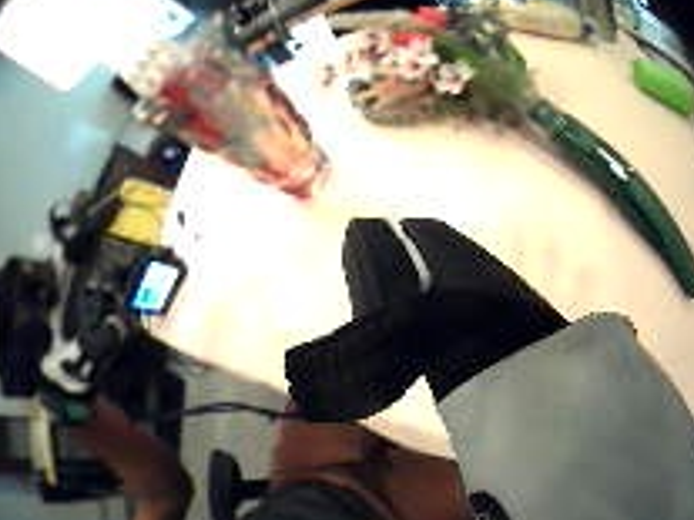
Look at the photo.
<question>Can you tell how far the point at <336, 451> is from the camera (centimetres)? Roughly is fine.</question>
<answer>The camera sees the point at <336, 451> at a depth of 37 cm.</answer>
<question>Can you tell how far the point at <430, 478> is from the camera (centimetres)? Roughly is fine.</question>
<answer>The camera sees the point at <430, 478> at a depth of 28 cm.</answer>
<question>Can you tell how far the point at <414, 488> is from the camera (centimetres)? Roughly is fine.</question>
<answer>The camera sees the point at <414, 488> at a depth of 28 cm.</answer>
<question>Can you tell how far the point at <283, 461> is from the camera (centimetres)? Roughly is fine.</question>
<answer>The camera sees the point at <283, 461> at a depth of 38 cm.</answer>
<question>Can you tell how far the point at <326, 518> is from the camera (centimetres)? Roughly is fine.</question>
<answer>The camera sees the point at <326, 518> at a depth of 24 cm.</answer>
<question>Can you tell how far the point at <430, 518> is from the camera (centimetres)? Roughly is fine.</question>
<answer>The camera sees the point at <430, 518> at a depth of 23 cm.</answer>
